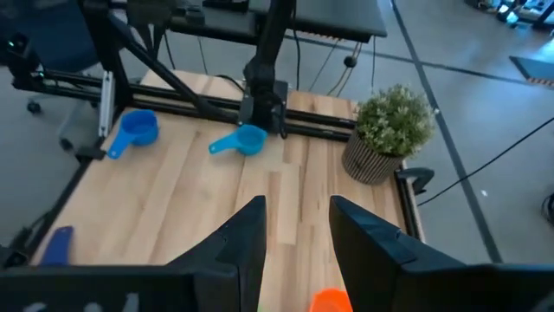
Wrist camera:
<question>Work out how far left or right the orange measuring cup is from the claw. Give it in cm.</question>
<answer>8.8 cm right</answer>
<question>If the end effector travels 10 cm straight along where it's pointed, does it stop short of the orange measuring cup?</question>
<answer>yes</answer>
